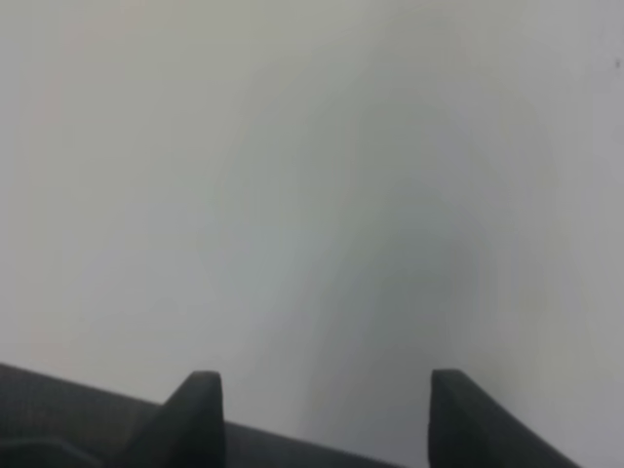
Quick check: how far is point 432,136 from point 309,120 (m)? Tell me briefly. The actual distance between point 432,136 and point 309,120 is close to 0.066 metres.
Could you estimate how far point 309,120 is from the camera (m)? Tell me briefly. Looking through the camera, point 309,120 is about 0.321 metres away.
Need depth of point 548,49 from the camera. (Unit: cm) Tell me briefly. Point 548,49 appears at a camera distance of 32.1 centimetres.
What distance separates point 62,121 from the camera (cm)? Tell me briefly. Along the camera's viewing axis, point 62,121 is 33.1 centimetres out.
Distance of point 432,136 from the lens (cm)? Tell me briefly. The estimated depth of point 432,136 from the camera is 31.4 centimetres.
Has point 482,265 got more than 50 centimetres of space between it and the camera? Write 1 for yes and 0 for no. 0
